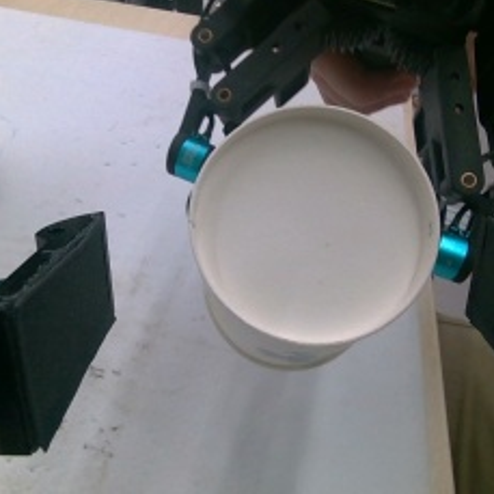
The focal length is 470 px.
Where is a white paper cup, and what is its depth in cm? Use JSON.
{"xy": [313, 210], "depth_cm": 10.7}
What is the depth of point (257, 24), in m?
0.157
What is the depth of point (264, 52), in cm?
15.4
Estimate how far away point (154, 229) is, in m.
0.301
